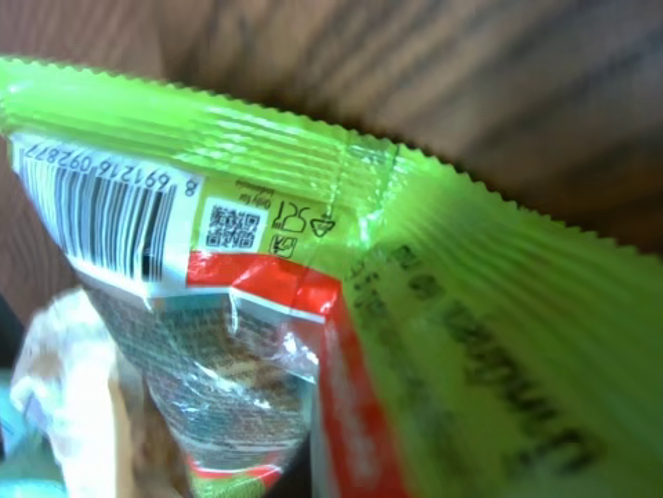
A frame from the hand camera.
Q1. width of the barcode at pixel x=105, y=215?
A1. approx. 0.6 inches

